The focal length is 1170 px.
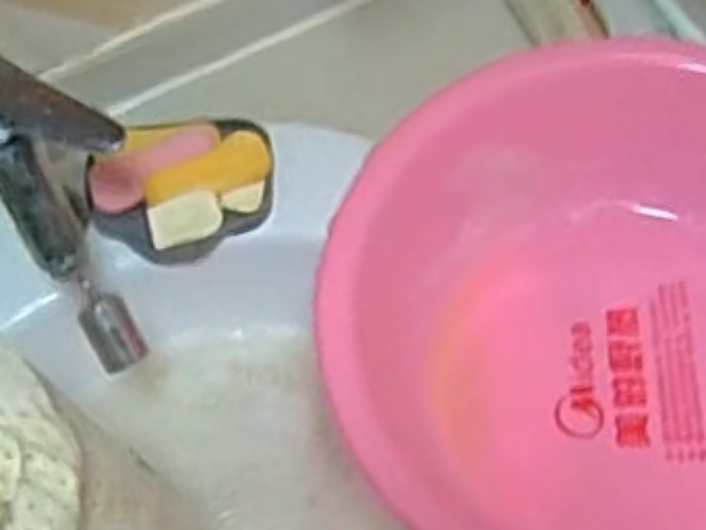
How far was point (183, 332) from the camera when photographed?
0.826m

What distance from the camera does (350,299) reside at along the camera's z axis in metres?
0.625

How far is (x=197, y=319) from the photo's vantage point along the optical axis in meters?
0.829

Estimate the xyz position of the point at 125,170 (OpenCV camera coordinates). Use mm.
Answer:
(-148, -60, 775)

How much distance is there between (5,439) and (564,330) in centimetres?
36.0

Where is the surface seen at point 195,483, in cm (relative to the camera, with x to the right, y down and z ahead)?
(-10.5, 14.6, 77.0)

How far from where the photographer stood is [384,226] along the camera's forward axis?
65.3cm

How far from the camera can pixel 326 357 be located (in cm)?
61.0

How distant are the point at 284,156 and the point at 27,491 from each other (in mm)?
370

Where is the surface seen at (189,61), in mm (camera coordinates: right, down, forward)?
(-114, -140, 837)

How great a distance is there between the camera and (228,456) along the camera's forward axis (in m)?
0.781

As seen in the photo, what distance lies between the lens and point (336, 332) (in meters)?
0.616

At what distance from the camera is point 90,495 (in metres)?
0.525

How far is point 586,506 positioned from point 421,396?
0.114 m

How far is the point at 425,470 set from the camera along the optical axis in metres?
0.600

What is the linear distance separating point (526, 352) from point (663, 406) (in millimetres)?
87
